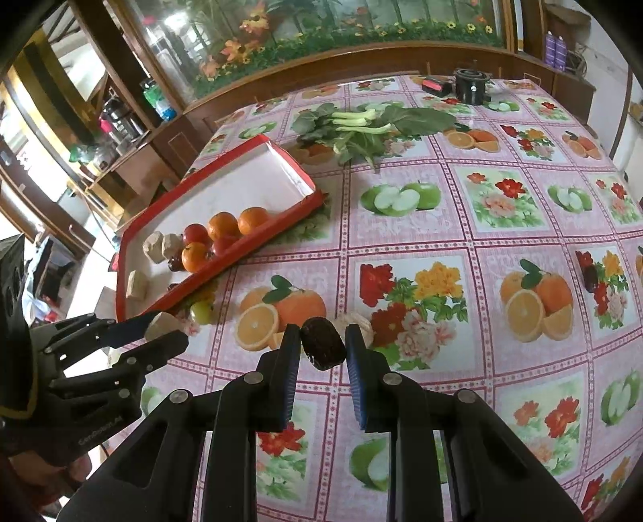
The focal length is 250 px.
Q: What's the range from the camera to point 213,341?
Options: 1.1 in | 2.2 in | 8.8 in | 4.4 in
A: 8.8 in
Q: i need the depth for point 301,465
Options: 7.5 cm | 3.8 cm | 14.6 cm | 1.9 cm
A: 14.6 cm
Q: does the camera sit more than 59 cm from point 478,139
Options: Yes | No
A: No
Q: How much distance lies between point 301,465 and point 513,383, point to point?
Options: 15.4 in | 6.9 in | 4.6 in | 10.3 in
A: 6.9 in
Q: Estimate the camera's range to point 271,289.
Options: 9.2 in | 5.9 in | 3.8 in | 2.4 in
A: 9.2 in
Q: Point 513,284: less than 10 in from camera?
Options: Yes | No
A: Yes
